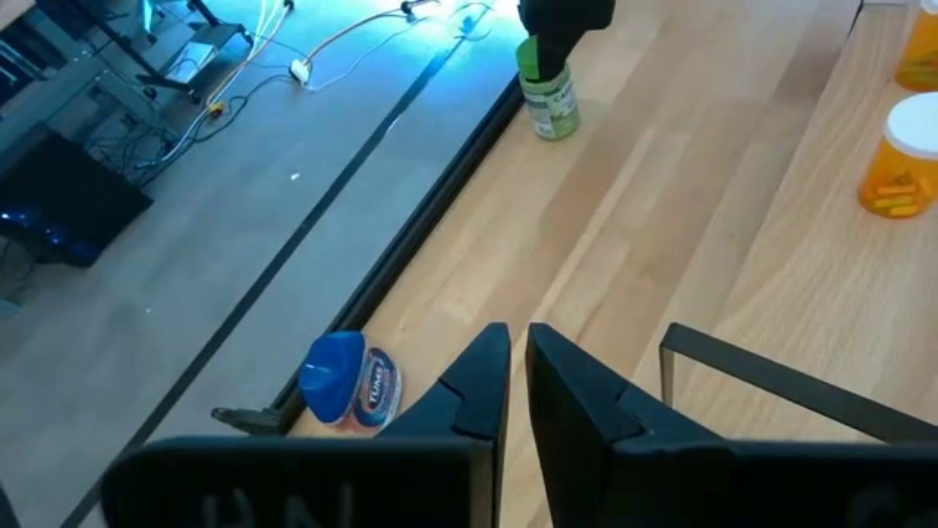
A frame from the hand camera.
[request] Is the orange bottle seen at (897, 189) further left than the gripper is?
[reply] no
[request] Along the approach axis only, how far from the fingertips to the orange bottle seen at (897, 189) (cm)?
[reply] 19.9 cm more.
